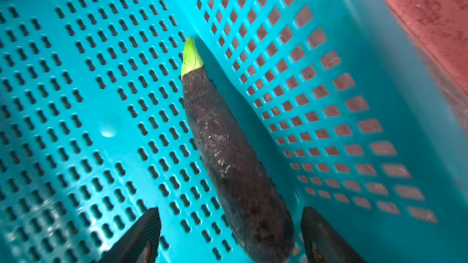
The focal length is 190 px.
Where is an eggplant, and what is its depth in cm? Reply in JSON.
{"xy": [259, 218], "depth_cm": 11.5}
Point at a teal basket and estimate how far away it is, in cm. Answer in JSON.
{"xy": [81, 152], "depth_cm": 14.0}
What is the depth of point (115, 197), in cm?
14.0
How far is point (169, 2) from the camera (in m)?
0.160
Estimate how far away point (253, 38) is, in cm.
11.5
